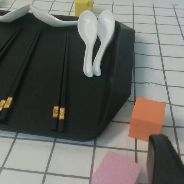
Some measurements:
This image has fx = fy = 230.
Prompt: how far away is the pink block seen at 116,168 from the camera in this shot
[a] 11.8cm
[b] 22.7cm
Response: [b] 22.7cm

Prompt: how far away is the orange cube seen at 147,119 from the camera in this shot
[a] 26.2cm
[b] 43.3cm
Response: [a] 26.2cm

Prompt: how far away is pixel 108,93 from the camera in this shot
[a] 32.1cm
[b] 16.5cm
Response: [a] 32.1cm

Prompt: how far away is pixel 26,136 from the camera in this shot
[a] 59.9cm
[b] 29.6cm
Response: [b] 29.6cm

